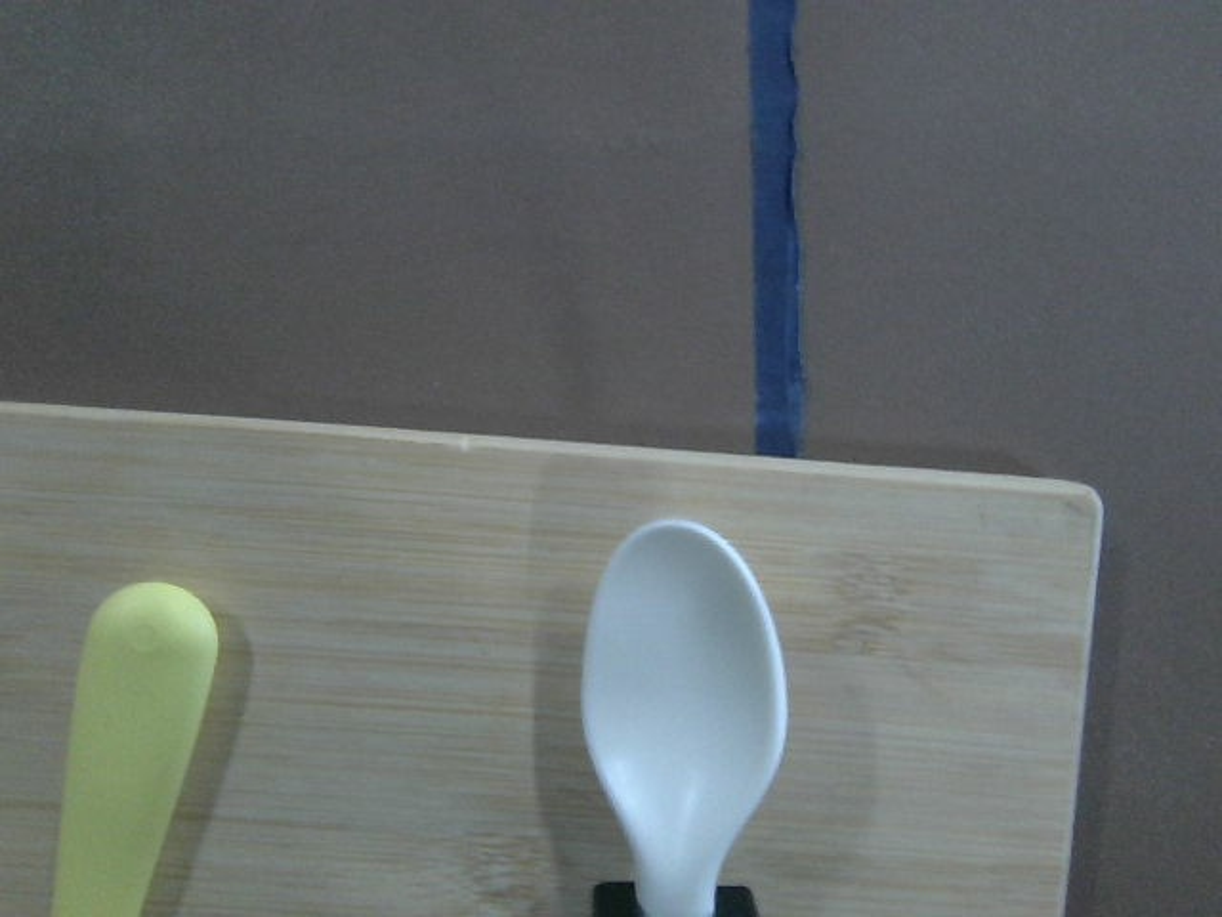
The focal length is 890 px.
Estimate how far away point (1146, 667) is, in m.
0.181
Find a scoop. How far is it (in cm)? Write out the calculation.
Position in the image: (684, 711)
Edges: (583, 718), (785, 718)
Apparent size = 785 - 583 = 202 px
True size ~ 3.3 cm
Depth = focal length * true size / apparent size = 890 * 3.3 / 202 = 14.5 cm
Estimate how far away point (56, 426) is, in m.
0.160
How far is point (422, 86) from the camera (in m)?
0.176
